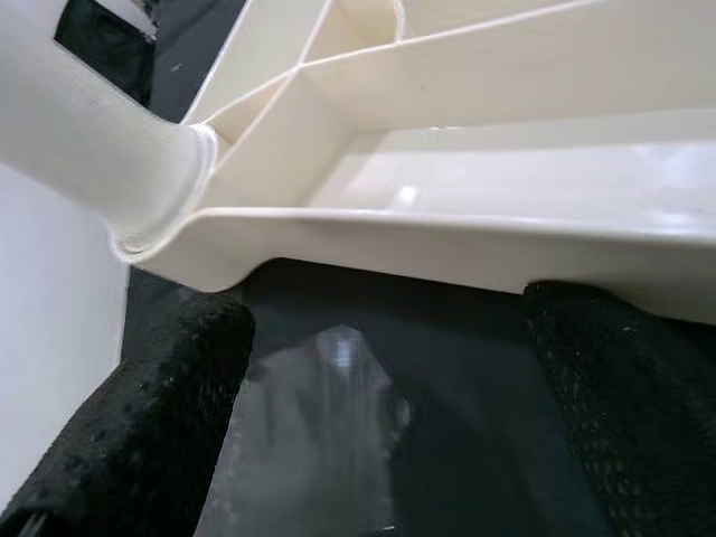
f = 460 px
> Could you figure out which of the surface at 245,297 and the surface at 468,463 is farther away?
The surface at 245,297.
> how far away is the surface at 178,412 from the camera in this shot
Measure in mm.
Around 64 millimeters.
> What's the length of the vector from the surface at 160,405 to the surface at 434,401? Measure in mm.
Around 70 millimeters.
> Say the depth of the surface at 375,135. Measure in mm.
Around 171 millimeters.
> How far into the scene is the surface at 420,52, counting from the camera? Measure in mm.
Around 121 millimeters.
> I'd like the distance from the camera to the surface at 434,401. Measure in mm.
Around 112 millimeters.
